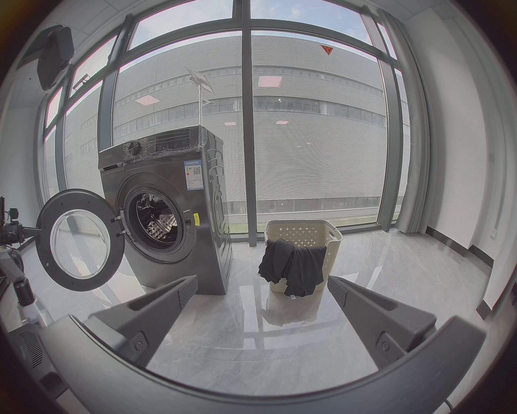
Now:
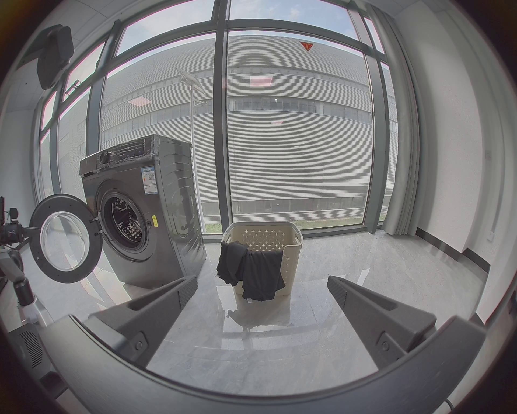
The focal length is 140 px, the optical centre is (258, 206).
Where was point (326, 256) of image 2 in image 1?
[348, 252]
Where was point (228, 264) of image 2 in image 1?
[275, 261]
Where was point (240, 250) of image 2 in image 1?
[287, 247]
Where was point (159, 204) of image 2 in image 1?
[204, 200]
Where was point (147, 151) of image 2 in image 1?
[193, 143]
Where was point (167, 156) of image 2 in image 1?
[209, 150]
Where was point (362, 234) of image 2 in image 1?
[377, 232]
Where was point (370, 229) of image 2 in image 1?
[384, 227]
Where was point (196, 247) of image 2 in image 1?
[227, 246]
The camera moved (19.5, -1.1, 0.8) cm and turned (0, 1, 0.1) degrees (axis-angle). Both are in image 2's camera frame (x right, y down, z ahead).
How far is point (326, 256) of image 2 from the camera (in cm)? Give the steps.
In image 1: (348, 252)
Lens distortion: too large to triangulate
Depth by eye ≈ 100.7 cm
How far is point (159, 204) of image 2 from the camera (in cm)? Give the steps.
In image 1: (204, 200)
Lens distortion: too large to triangulate
Depth by eye ≈ 50.9 cm
